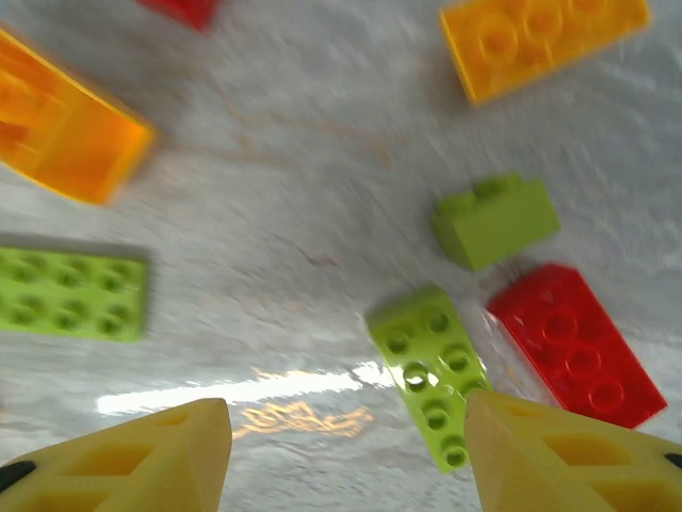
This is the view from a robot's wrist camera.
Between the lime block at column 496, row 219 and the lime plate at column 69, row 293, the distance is 15.4 centimeters.
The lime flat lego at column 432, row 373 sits 15.0 centimeters from the camera.
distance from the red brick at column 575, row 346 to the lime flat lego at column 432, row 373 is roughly 5.2 centimeters
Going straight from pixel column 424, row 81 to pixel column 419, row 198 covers 4.4 centimeters.
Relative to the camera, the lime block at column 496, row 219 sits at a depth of 13.2 centimeters.
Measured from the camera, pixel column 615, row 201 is 16.4 centimeters away.
